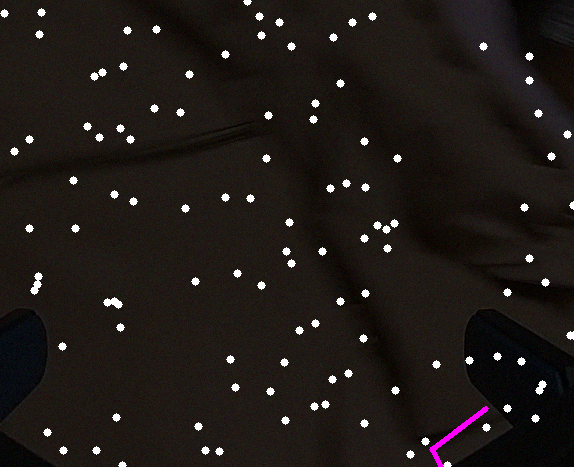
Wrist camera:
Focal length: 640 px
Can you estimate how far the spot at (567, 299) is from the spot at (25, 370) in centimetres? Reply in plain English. It's about 40.8 cm.
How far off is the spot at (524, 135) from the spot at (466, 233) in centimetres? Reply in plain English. About 15.8 cm, straight-line.
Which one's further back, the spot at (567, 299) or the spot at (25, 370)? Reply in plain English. The spot at (567, 299) sits farther back.
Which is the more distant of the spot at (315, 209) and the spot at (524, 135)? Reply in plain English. the spot at (524, 135)
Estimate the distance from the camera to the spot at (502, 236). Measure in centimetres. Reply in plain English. The camera is 39.1 cm from the spot at (502, 236).
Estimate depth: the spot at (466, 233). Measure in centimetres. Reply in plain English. Approximately 38.5 cm.
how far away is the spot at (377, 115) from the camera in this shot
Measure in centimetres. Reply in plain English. Around 39.4 cm.
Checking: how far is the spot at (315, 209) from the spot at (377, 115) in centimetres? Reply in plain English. Around 8.8 cm, point to point.
